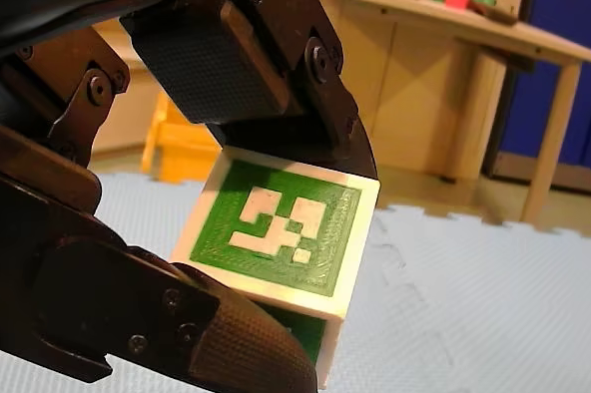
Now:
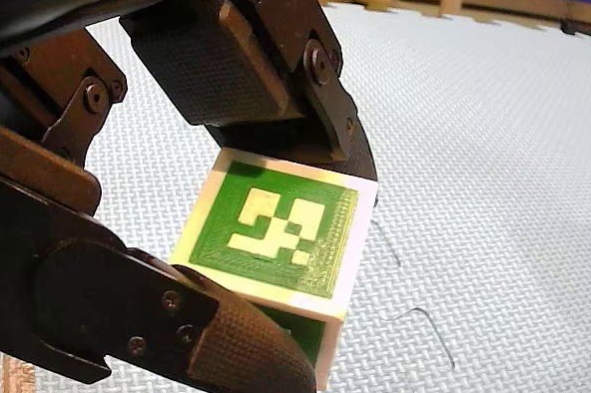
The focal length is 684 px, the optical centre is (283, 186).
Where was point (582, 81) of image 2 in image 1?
out of view
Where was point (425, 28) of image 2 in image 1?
[536, 246]
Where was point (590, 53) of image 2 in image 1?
out of view
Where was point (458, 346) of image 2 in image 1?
out of view
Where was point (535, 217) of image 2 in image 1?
out of view
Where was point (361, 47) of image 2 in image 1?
[480, 269]
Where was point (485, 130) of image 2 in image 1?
[588, 364]
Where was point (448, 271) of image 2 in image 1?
out of view
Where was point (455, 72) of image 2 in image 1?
[564, 299]
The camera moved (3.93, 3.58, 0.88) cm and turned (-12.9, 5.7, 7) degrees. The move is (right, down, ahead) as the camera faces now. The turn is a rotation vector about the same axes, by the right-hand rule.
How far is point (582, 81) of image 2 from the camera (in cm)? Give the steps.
Same point in image 1: out of view, so can't triangulate
Estimated depth ≈ 49.0 cm
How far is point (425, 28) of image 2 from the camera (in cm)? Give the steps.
Same point in image 1: (536, 246)
Lens distortion: too large to triangulate
Estimated depth ≈ 53.4 cm
